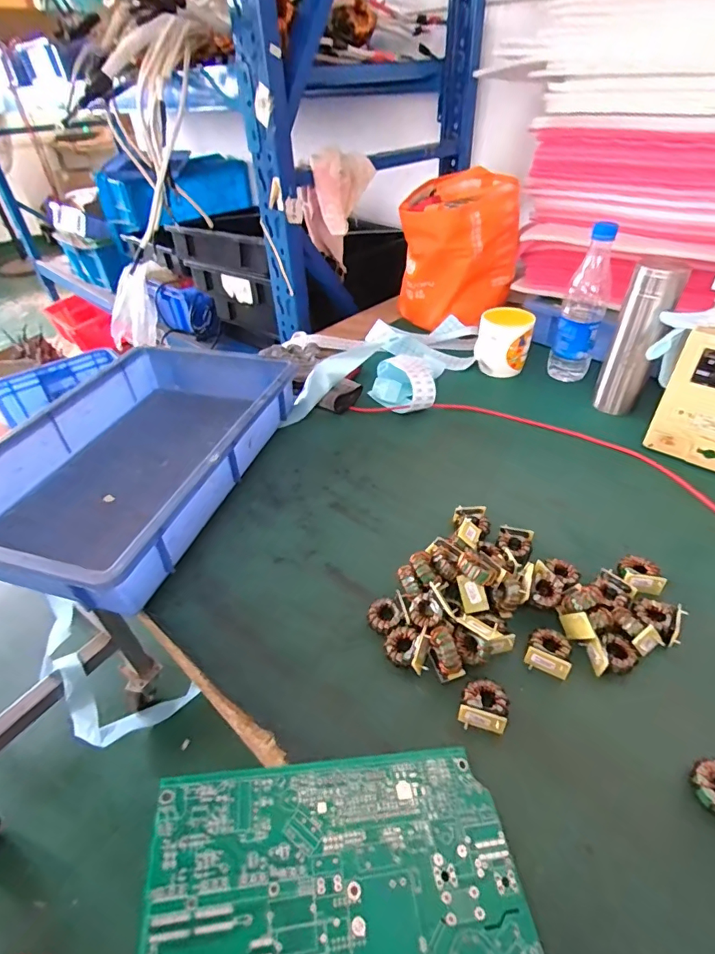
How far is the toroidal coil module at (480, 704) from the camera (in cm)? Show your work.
Opposite edges: (485, 679), (485, 732)
Physical span ~ 4.3 cm
Span in the image = 732 - 679 = 53 px
Focal length ~ 470 px
Distance from the camera = focal length * physical span / span in the image = 470 * 4.3 / 53 = 38.1 cm
